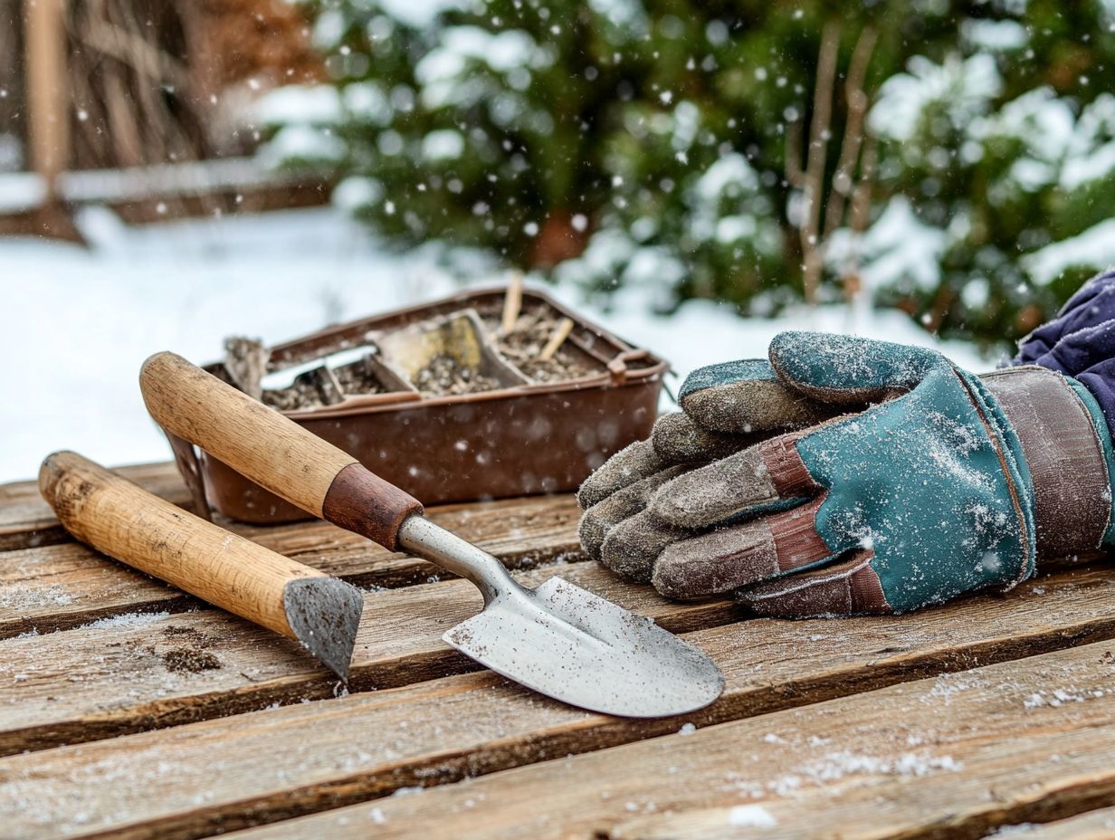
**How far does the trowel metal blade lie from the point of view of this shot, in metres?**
0.621

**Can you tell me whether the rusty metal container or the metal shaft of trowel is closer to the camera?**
metal shaft of trowel

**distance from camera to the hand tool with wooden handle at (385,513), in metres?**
0.666

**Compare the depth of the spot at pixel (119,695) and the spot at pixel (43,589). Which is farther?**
spot at pixel (43,589)

